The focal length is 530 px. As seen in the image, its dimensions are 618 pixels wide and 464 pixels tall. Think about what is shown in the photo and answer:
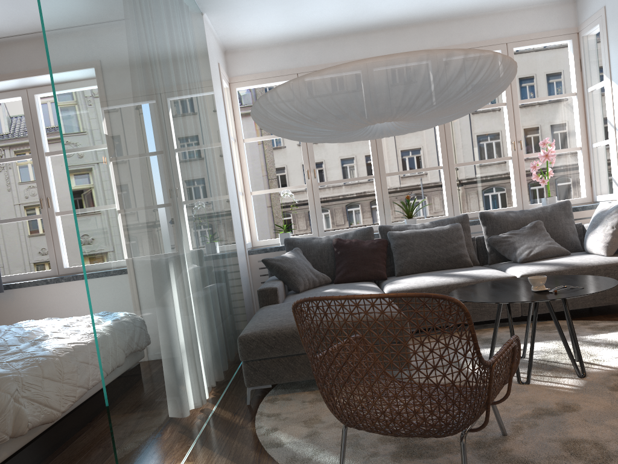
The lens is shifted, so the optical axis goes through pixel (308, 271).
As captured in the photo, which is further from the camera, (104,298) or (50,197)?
(50,197)

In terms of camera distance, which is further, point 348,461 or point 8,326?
point 8,326

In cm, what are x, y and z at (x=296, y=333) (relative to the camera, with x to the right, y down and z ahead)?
(-7, 34, 298)

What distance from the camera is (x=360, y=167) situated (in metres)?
59.5

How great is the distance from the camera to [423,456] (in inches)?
82.4

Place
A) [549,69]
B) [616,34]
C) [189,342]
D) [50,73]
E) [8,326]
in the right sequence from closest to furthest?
[50,73] < [189,342] < [8,326] < [616,34] < [549,69]

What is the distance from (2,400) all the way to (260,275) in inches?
128

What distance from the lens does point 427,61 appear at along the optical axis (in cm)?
232

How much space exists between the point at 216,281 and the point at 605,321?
109 inches

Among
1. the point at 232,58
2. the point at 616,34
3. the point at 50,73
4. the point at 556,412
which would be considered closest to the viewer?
the point at 50,73

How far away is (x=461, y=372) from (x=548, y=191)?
4.10m

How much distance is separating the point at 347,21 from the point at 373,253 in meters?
2.20

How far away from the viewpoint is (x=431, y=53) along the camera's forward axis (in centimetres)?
231

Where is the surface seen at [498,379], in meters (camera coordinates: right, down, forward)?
(0.66, 0.37, 1.87)

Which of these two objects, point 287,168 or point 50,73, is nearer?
point 50,73

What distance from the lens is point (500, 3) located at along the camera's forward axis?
501cm

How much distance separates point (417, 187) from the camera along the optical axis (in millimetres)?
57337

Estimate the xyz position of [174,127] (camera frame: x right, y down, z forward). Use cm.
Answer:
(-75, -81, 298)

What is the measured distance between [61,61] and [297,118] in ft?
4.12

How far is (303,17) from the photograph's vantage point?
15.5 feet

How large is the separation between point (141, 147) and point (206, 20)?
262 centimetres

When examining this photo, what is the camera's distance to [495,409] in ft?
6.93

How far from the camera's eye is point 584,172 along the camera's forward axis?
17.4 ft
